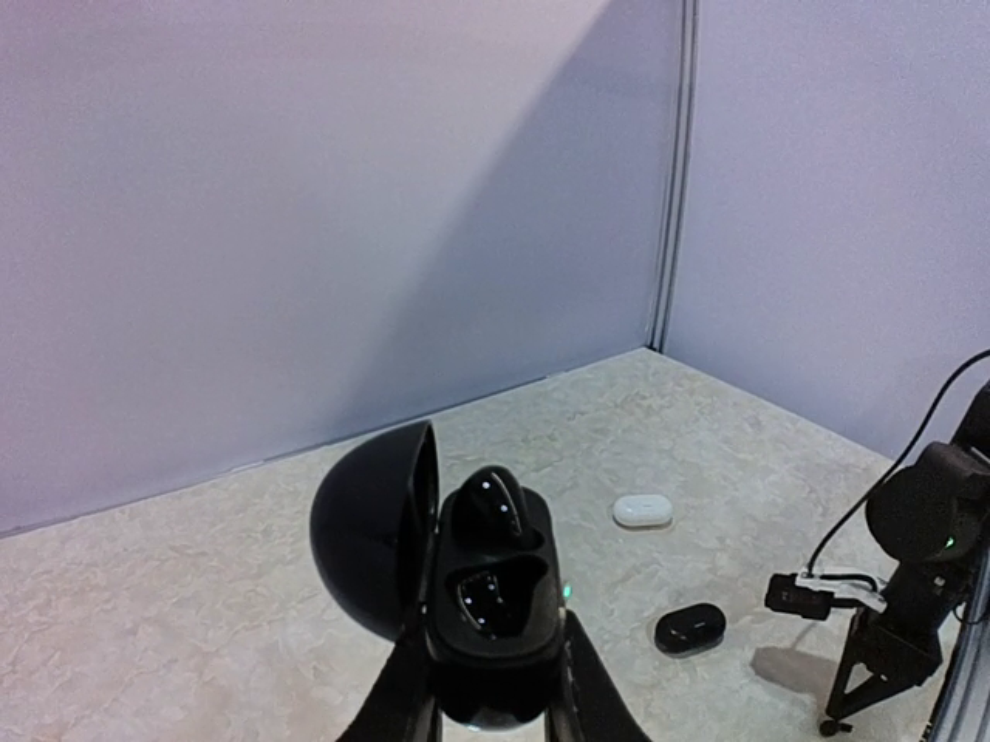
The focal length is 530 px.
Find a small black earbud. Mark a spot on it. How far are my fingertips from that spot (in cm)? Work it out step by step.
Where the fingertips would meet: at (492, 636), depth ~ 9.3 cm
Small black earbud: at (489, 513), depth ~ 8.3 cm
Forward = object depth - fingertip depth = 8.3 - 9.3 = -1.0 cm
Right of the fingertips ~ 0.0 cm
Down from the fingertips ~ -2.9 cm
Straight-line distance = sqrt(forward**2 + right**2 + down**2) = sqrt((-1.0)**2 + 0.0**2 + (-2.9)**2) = 3.1 cm
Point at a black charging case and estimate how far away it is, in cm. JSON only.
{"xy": [692, 629], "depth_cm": 37.9}
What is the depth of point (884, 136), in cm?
59.4
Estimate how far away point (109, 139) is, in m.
0.40
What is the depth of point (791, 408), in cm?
84.1
